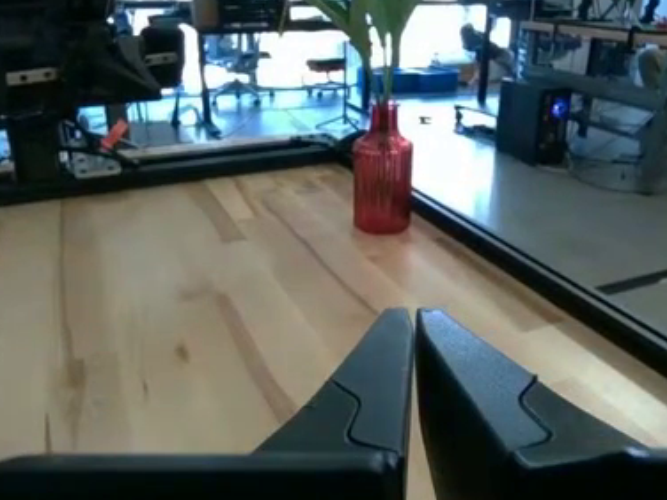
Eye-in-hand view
Between pixel 660,284 and pixel 501,208, the object deeper in the scene is pixel 501,208.
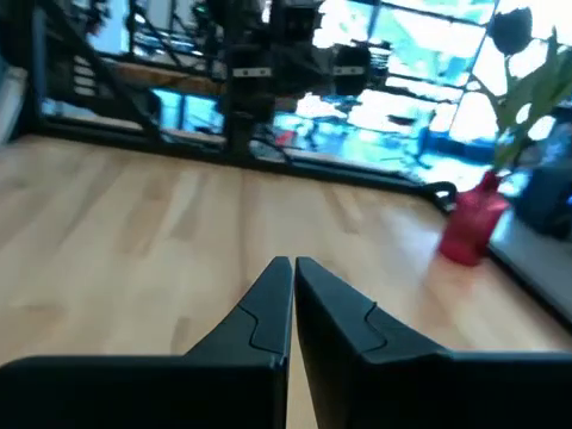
Between pixel 417,31 and pixel 499,260, the object deeper in the scene is pixel 417,31.
